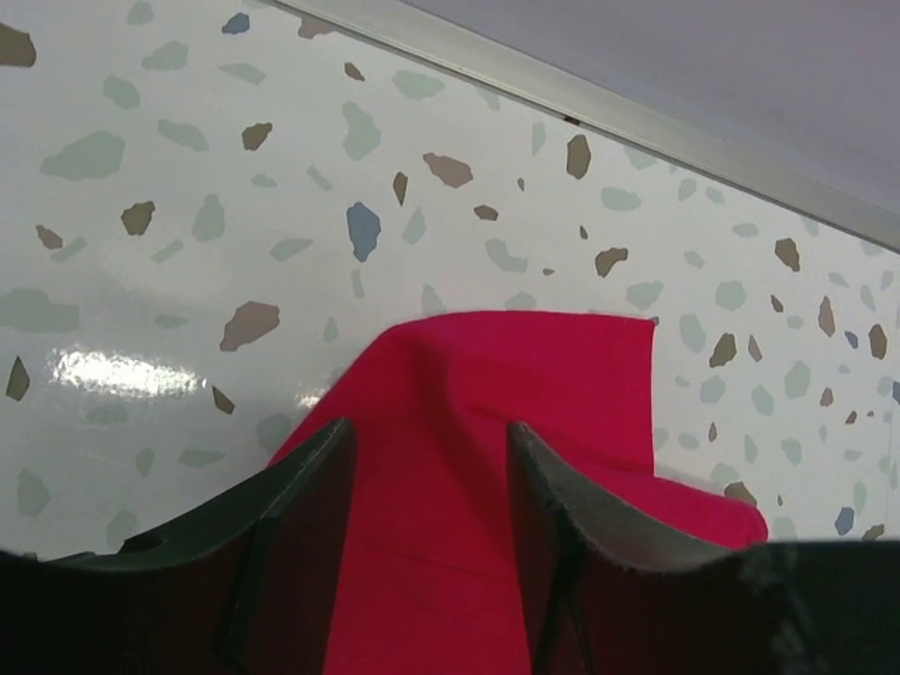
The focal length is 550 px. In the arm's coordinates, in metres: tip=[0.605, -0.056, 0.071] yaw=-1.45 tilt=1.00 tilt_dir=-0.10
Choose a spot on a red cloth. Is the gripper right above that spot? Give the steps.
Red cloth: at (426, 603)
Spot straight below the gripper: (386, 426)
Error right in the picture ≈ 0.017 m
Error up in the picture ≈ -0.062 m
Picture right, in the arm's axes = (cos(yaw), sin(yaw)) = (cos(-1.45), sin(-1.45)) = (0.121, -0.993)
Picture up, in the arm's axes = (-sin(yaw), cos(yaw)) = (0.993, 0.121)
Move = error right * picture right + error up * picture up = 0.017 * (0.121, -0.993) + (-0.062) * (0.993, 0.121) = (-0.060, -0.024) m
New position = tip + move = (0.605, -0.056) + (-0.060, -0.024) = (0.545, -0.080) m
Distance to move = sqrt((-0.060)^2 + (-0.024)^2) = 0.065 m
Lined up (within 0.02 m)? 0.065 >= 0.02, so no
